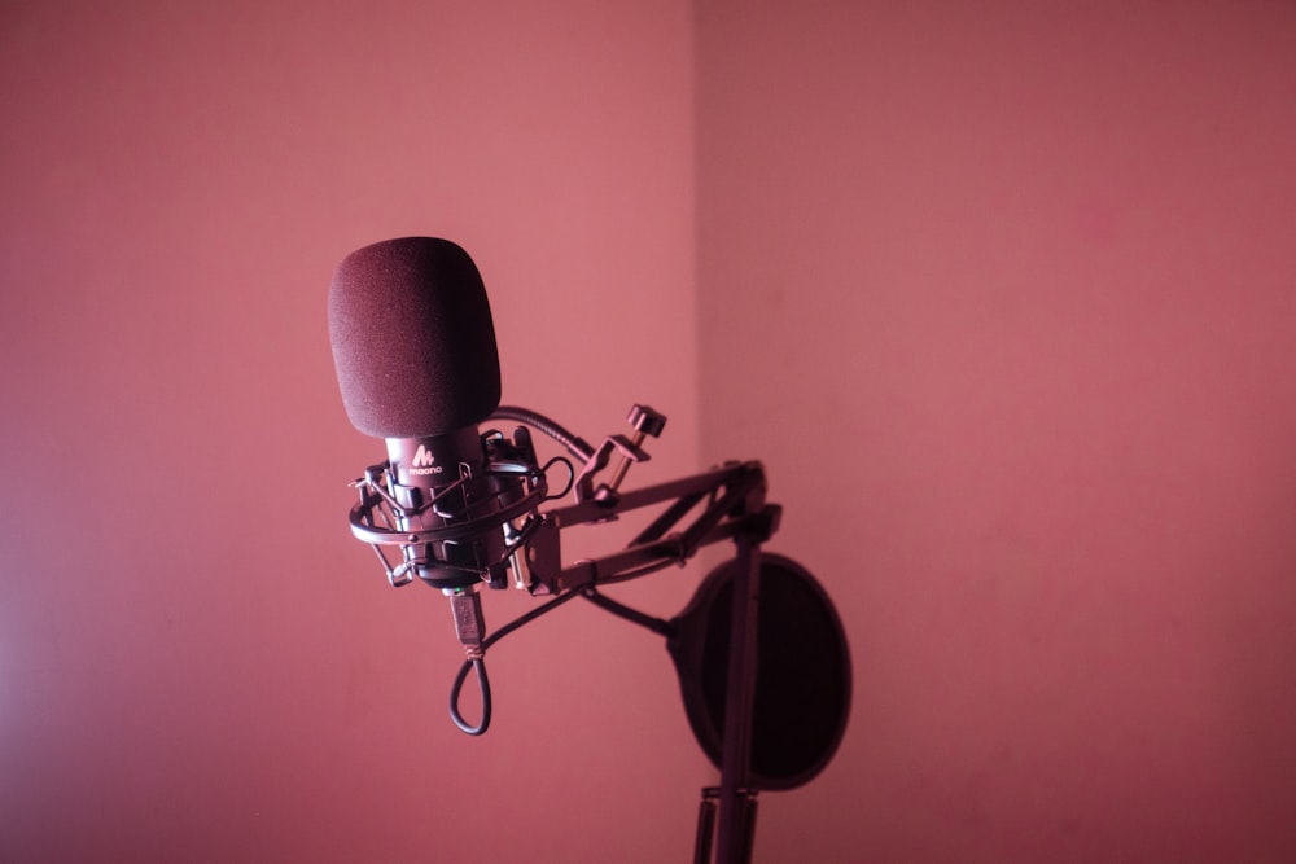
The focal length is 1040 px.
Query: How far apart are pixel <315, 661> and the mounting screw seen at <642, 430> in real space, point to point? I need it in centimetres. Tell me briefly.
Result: 35.9cm or so.
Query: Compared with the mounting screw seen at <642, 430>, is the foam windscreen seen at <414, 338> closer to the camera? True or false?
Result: True
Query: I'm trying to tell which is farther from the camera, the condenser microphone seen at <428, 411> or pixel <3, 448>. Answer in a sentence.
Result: Pixel <3, 448> is more distant.
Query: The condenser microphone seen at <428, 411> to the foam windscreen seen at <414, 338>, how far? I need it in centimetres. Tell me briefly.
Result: About 3.5cm.
